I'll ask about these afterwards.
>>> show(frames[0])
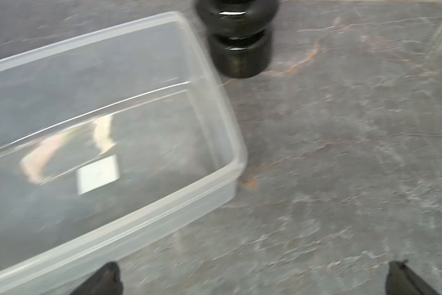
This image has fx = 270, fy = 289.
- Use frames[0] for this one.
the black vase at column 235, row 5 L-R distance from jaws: 0.8 inches left
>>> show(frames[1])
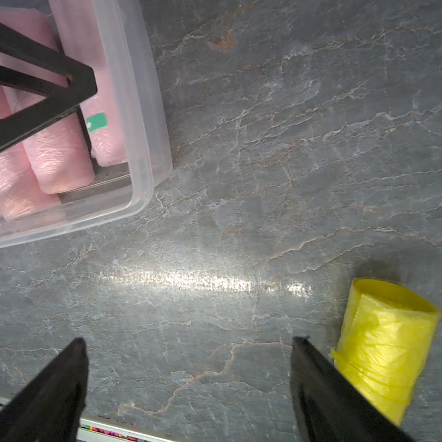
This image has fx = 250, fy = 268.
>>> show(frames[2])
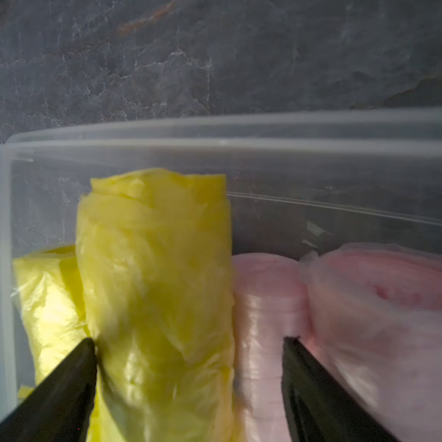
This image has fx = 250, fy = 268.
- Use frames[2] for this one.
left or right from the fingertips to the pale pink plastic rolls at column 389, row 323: right
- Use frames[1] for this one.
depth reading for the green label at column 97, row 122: 7.4 inches
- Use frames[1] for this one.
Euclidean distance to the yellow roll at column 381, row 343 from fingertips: 6.4 inches
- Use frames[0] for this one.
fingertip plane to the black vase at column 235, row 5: 9.7 inches
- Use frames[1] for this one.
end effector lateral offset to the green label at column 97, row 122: 2.7 inches left
